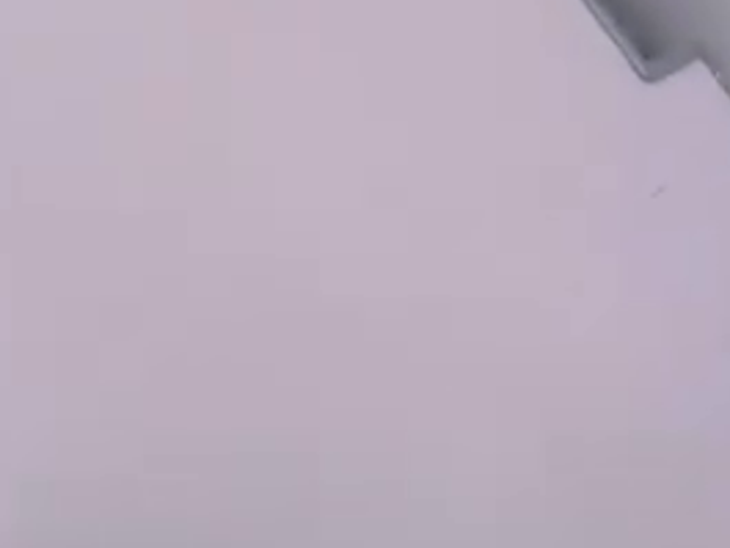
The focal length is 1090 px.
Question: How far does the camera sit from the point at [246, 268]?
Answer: Close to 32.4 cm.

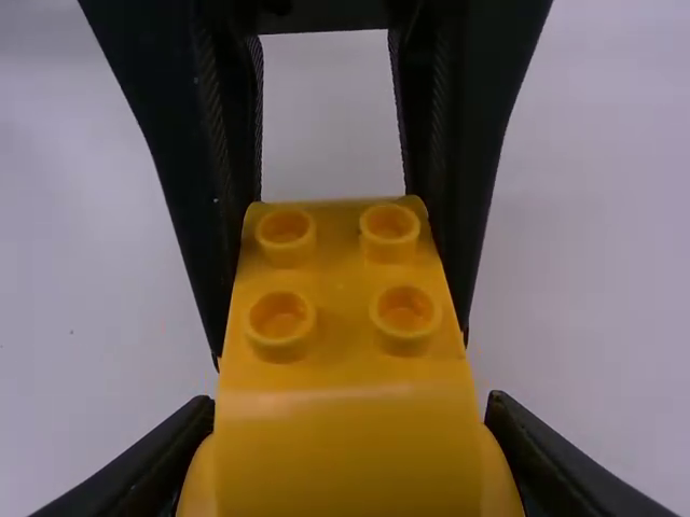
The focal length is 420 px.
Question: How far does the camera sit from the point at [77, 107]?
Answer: Close to 21.7 cm.

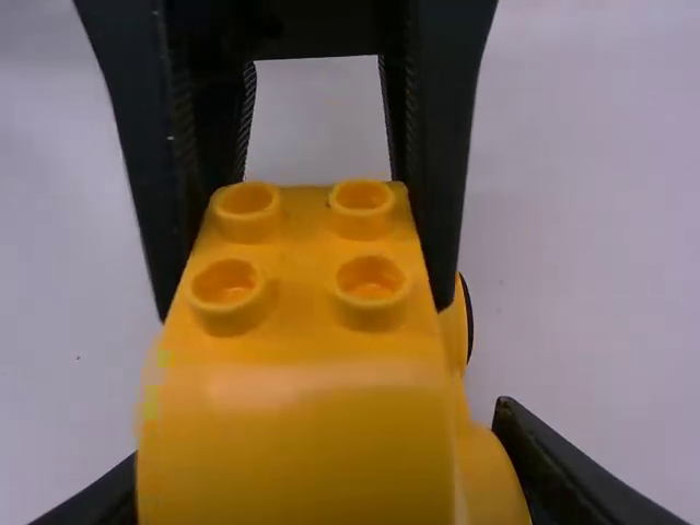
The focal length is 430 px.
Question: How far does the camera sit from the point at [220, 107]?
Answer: Close to 10.0 cm.

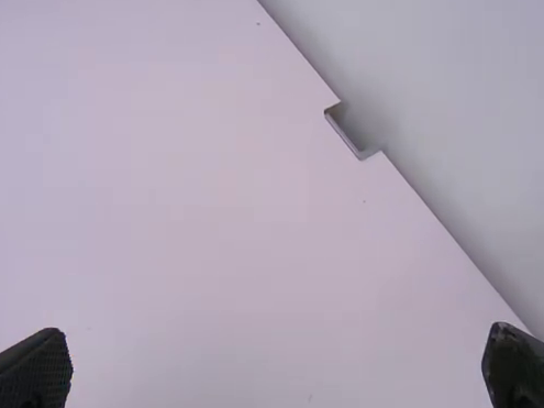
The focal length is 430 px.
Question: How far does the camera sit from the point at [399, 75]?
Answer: Close to 40.7 cm.

